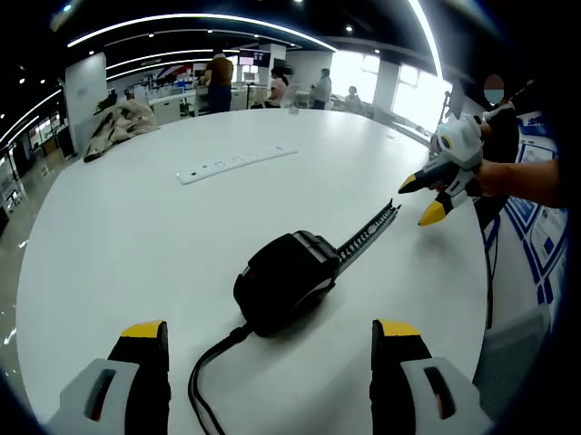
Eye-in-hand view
The camera is separated from pixel column 415, row 111 by 10 feet.
Pixel column 270, row 65 is at a depth of 9 feet.
From the viewpoint of this photo, pixel column 395, row 106 is 11 feet away.
The distance of pixel column 280, row 72 from the thin black strap seen at column 193, row 379 is about 12 feet.
Pixel column 280, row 72 lies at roughly 8 feet from the camera.
The distance from pixel column 415, row 111 to pixel column 395, row 106 is 2 feet.
